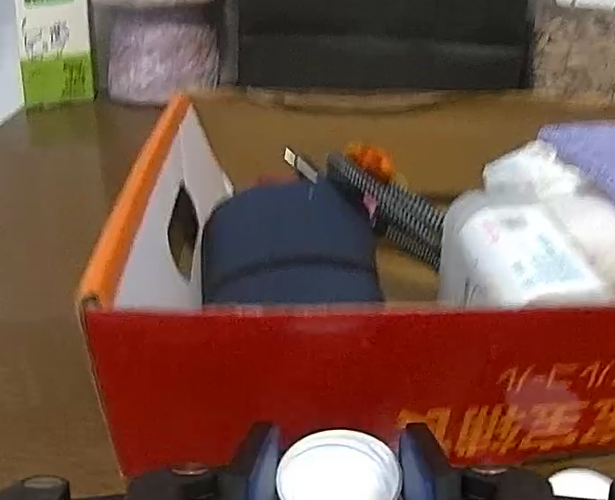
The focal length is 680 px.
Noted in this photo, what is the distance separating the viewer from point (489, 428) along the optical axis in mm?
202

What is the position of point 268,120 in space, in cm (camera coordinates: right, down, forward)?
(-2.3, -7.5, 39.0)

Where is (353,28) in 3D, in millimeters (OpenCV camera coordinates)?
(39, -196, 582)

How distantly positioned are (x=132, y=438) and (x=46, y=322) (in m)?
0.126

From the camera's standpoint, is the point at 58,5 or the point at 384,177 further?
the point at 58,5

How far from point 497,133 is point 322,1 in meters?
0.253

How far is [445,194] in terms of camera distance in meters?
0.414

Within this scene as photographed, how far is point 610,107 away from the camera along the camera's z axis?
38.7cm

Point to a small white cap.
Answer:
(338, 486)

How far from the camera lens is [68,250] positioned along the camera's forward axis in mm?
368

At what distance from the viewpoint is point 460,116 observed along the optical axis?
0.391 meters

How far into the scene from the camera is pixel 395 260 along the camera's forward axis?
13.69 inches

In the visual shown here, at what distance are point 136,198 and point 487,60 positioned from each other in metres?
0.434

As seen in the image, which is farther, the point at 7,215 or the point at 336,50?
the point at 336,50

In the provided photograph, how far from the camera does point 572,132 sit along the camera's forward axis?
327mm

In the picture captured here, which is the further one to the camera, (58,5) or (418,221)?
(58,5)

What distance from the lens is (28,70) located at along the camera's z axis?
617 mm

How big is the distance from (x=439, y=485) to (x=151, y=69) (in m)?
0.573
